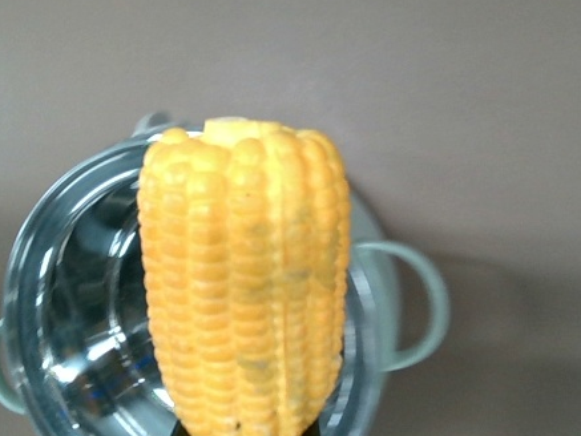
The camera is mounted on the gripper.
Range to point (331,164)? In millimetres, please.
114
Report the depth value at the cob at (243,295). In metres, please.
0.111
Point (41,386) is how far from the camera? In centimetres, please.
32.2
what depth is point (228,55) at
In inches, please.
16.1
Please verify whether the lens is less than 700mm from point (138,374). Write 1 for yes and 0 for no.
1
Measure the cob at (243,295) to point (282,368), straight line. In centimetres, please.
2.1
